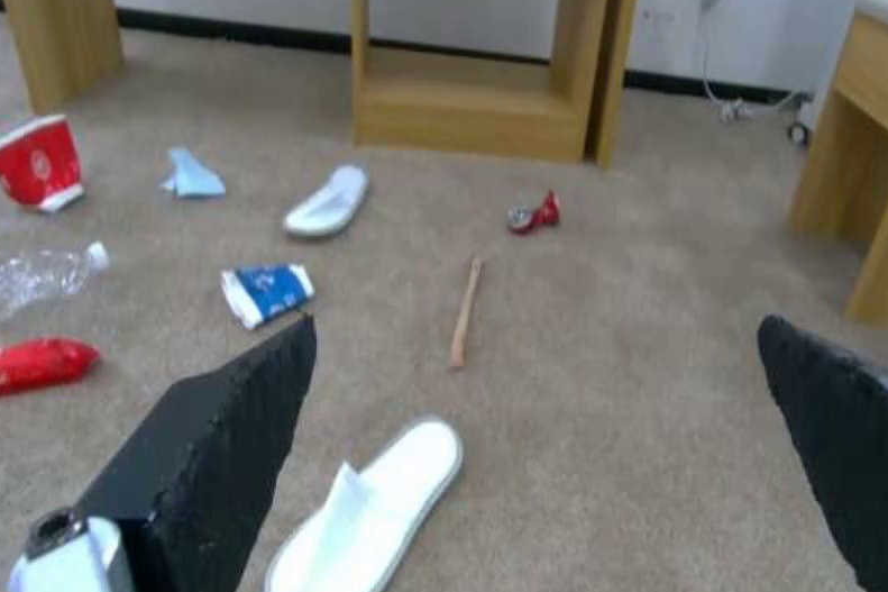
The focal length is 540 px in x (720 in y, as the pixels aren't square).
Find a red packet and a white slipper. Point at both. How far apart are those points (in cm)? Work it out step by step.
Red packet: at (33, 161), depth ≈ 90.2 cm
White slipper: at (328, 573), depth ≈ 52.3 cm
Gap across the image ≈ 73.6 cm
Depth gap = 90.2 - 52.3 = 37.9 cm
Straight-line distance = sqrt(gap across the image^2 + depth gap^2) = sqrt(73.6^2 + 37.9^2) = 82.8 cm
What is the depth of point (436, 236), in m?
1.038
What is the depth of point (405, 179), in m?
1.195
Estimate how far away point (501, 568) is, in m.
0.582
